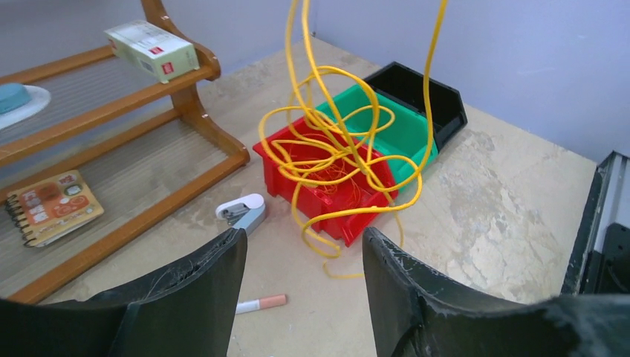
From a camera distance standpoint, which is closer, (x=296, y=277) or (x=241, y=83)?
(x=296, y=277)

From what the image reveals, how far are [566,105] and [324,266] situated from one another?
1.860 feet

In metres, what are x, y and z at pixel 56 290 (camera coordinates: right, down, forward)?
(-0.303, 0.125, 0.364)

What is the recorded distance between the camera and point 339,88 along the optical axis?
2.270ft

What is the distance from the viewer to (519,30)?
0.59 meters

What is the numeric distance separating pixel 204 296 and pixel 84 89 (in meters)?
0.40

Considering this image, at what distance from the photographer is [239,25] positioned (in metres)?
0.67

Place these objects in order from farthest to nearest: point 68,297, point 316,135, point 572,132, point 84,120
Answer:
point 572,132, point 316,135, point 68,297, point 84,120

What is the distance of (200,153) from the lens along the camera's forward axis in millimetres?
529

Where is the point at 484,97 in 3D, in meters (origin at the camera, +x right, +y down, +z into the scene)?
(0.360, -0.182, 0.691)

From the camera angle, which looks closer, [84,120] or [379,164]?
[84,120]

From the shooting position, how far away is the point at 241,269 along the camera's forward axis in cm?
13.7

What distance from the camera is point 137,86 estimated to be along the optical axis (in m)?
0.38

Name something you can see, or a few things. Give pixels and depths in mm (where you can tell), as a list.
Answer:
- black bin (434,100)
- red bin (283,183): 447 mm
- red-tipped pen (261,303): 364 mm
- yellow cable (334,149)
- green bin (407,134): 538 mm
- stapler (241,212): 433 mm

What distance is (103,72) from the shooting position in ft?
1.30

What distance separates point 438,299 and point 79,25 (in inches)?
21.91

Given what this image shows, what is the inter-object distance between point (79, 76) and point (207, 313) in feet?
1.41

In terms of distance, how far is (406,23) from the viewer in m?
0.71
